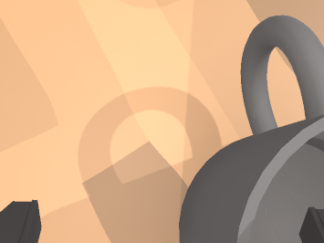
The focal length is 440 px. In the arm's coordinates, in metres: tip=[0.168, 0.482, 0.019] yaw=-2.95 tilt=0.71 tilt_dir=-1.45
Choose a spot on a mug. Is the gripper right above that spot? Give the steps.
Mug: pixel (317, 175)
Spot straight below the gripper: (141, 199)
Offset right in the image ≈ 0.078 m
Offset up in the image ≈ 0.012 m
Image right, in the arm's axes = (cos(yaw), sin(yaw)) = (cos(-2.95), sin(-2.95)) = (-0.982, -0.190)
Image up, in the arm's axes = (-sin(yaw), cos(yaw)) = (0.190, -0.982)
Move = offset right × image right + offset up × image up = 0.078 × (-0.982, -0.190) + 0.012 × (0.190, -0.982) = (-0.074, -0.027) m
Goal = tip + move = (0.168, 0.482) + (-0.074, -0.027) = (0.094, 0.455) m
Length of the move = √((-0.074)² + (-0.027)²) = 0.079 m
Lined up (within 0.02 m)? 0.079 ≥ 0.02, so no
